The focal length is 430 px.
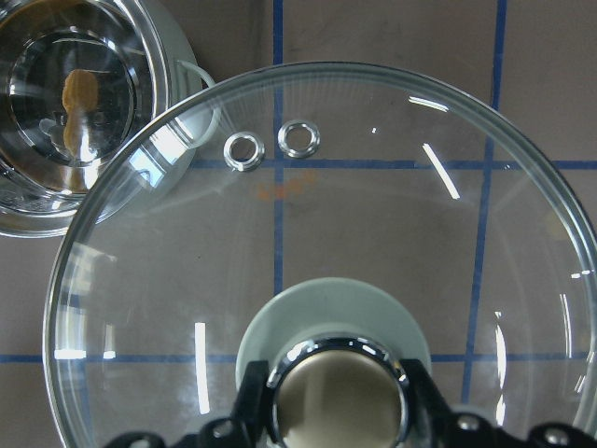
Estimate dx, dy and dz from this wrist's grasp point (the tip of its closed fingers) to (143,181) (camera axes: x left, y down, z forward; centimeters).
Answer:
(9.0, -8.0, 5.3)

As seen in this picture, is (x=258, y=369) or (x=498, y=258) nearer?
(x=258, y=369)

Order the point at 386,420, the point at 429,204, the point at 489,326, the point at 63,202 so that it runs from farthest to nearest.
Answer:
the point at 489,326
the point at 429,204
the point at 63,202
the point at 386,420

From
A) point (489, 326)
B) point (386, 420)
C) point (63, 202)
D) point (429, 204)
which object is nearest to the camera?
point (386, 420)

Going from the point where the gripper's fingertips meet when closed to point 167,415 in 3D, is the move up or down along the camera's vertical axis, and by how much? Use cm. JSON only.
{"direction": "down", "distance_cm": 4.6}

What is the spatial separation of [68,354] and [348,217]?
11.82 inches

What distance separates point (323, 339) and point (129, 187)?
5.01 inches

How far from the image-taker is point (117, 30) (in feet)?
1.342

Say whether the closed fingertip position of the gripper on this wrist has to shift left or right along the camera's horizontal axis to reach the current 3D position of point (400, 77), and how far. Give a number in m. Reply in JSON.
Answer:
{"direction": "right", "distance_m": 0.034}

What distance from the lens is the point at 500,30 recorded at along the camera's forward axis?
458 mm

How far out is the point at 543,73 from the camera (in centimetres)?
46.7

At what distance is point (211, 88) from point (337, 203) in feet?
0.840

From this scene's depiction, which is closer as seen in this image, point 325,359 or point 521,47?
point 325,359

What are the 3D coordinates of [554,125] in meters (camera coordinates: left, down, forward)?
(-0.279, -0.107, 0.479)

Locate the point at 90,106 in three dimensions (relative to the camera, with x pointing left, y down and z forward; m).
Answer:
(0.215, -0.115, 0.431)

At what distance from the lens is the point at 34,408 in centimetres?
53.3

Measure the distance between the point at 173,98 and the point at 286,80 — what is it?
17.8 cm

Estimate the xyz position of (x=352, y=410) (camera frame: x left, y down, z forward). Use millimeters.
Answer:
(-14, 57, 130)

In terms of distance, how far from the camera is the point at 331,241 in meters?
0.449

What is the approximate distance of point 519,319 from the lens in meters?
0.444

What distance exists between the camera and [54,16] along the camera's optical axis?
16.19 inches

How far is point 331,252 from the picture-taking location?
451 mm

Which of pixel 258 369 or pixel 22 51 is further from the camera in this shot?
pixel 22 51

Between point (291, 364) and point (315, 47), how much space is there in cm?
39.8

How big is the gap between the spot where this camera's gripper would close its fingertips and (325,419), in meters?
0.030

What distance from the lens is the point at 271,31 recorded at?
0.455m

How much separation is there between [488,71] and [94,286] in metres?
0.440
